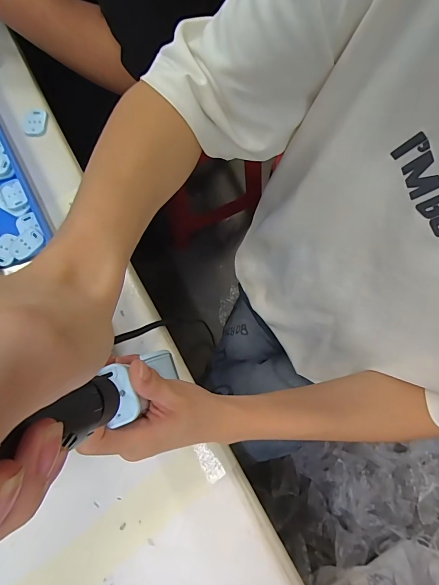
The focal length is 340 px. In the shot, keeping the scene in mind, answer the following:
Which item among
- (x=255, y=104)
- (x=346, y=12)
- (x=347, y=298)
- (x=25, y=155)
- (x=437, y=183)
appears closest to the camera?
(x=346, y=12)

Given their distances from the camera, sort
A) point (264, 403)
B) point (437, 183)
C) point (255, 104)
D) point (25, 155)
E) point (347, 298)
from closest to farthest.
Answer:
point (437, 183)
point (255, 104)
point (264, 403)
point (347, 298)
point (25, 155)

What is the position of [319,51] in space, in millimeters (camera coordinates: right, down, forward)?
(62, -150, 215)

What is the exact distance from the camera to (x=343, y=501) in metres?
0.962

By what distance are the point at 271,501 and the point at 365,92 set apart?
1023 millimetres

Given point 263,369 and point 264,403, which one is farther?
point 263,369

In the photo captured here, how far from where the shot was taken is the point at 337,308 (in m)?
0.414

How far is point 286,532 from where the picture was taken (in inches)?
37.83

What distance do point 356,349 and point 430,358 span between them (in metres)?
0.099

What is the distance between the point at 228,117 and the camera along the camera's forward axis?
267 mm

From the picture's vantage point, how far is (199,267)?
114.9cm

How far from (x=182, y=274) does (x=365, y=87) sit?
0.934 m

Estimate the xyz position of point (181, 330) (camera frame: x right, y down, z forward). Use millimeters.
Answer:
(-121, 121, 1084)

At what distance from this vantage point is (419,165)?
22.9 cm

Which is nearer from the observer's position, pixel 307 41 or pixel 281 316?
pixel 307 41

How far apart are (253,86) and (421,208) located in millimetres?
146

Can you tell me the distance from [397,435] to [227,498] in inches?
7.11

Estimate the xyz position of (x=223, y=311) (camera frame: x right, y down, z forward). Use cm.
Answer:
(1.4, 6.3, 113.9)

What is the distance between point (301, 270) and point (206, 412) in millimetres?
234

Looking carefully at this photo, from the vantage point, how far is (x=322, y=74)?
9.34 inches

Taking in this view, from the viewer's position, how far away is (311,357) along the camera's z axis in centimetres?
46.6

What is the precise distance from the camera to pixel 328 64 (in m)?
0.225
